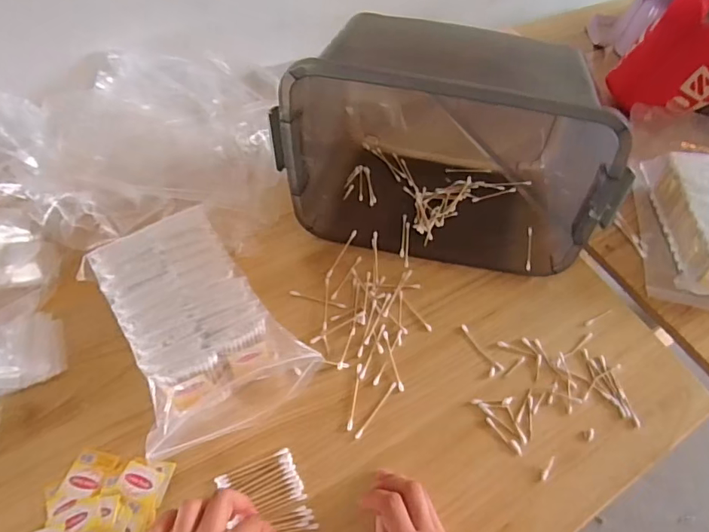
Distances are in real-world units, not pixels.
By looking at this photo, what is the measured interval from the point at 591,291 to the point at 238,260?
46.1 centimetres

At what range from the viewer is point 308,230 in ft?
2.124

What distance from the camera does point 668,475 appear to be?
3.151 ft

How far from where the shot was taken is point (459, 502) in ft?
1.587

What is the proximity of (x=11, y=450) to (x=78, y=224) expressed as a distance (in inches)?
9.47

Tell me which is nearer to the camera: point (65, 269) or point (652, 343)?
point (652, 343)

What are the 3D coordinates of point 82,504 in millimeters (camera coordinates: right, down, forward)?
(-249, 222, 506)

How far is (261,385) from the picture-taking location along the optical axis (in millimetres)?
553

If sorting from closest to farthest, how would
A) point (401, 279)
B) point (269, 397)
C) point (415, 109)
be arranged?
point (269, 397) < point (401, 279) < point (415, 109)

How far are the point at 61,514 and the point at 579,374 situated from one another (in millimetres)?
545

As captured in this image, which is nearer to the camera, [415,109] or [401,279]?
[401,279]

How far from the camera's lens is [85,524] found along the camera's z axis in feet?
1.618

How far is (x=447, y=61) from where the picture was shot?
0.505 metres

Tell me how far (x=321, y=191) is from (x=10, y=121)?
0.400m

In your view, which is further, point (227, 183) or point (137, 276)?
point (227, 183)

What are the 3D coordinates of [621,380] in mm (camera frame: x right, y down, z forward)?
(317, 135, 537)

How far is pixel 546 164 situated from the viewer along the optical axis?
0.685 meters

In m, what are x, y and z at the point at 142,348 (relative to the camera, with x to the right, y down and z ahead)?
(-0.202, 0.079, 0.511)

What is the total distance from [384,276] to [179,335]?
0.242 meters

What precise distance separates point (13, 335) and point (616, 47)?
110.7cm

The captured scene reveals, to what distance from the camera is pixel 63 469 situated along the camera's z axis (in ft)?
1.740

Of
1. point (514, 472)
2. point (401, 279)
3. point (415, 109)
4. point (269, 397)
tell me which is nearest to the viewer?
point (514, 472)

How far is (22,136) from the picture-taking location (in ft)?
2.112
